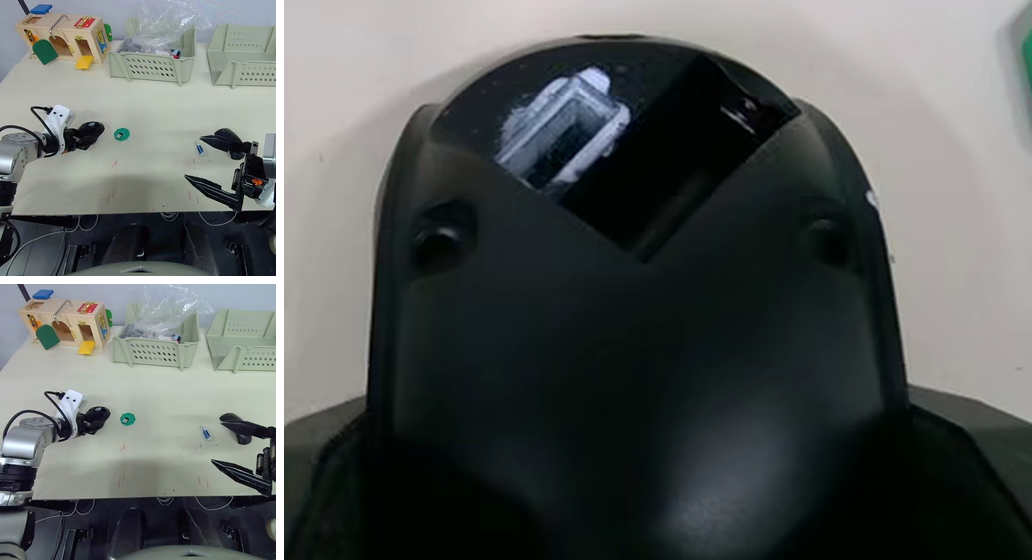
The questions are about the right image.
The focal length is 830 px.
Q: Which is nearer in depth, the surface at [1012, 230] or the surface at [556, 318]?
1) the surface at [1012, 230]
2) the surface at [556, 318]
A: 2) the surface at [556, 318]
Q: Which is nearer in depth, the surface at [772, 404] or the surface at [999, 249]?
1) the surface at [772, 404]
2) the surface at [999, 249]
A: 1) the surface at [772, 404]
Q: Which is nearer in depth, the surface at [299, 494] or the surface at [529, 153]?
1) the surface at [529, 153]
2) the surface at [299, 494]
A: 2) the surface at [299, 494]
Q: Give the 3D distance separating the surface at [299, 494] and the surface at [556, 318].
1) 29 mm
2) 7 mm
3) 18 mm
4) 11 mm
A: 1) 29 mm
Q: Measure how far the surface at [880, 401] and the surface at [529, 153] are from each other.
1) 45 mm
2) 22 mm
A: 1) 45 mm
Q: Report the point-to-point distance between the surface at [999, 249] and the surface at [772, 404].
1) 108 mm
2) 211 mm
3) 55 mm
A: 3) 55 mm
